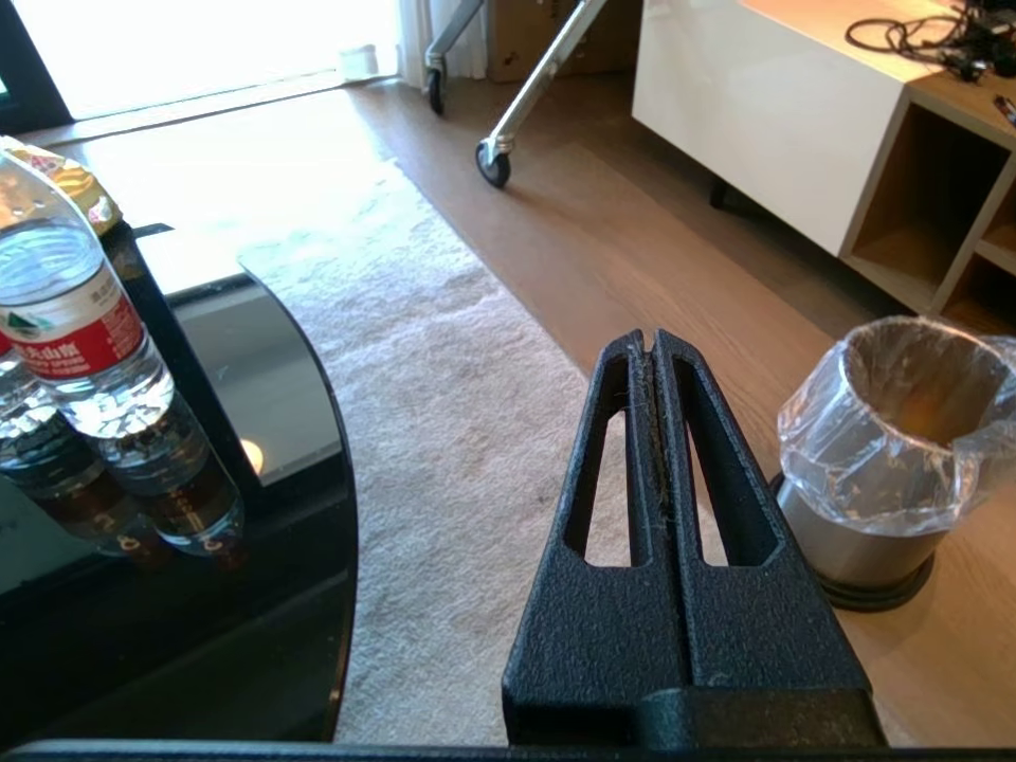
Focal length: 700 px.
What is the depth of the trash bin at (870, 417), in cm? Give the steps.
Real size ~ 21.5 cm
Edge pixels: (813, 367), (972, 509)
Apparent size = sqrt((972 - 813)**2 + (509 - 367)**2) = 213 px
Distance from the camera = focal length * real size / apparent size = 700 * 21.5 / 213 = 70.7 cm
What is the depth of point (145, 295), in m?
0.501
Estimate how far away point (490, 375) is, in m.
1.110
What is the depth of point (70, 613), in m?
0.339
